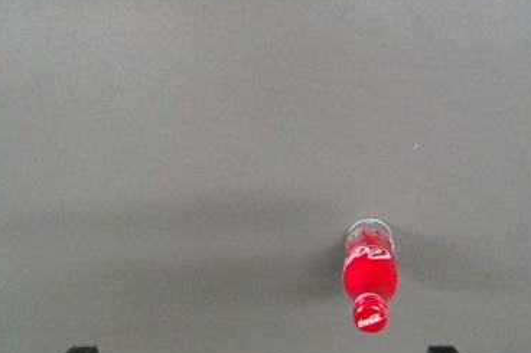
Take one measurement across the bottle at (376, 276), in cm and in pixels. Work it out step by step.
Actual size: about 5.2 cm
Edges: (344, 276), (397, 276)
Apparent size = 397 - 344 = 53 px
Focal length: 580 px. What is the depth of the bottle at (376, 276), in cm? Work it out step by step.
Depth = focal length * actual size / apparent size = 580 * 5.2 / 53 = 56.9 cm
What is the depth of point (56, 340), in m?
0.710
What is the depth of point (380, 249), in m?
0.559
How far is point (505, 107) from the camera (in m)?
0.583
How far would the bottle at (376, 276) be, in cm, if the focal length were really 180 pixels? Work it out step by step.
Depth = focal length * actual size / apparent size = 180 * 5.2 / 53 = 17.7 cm
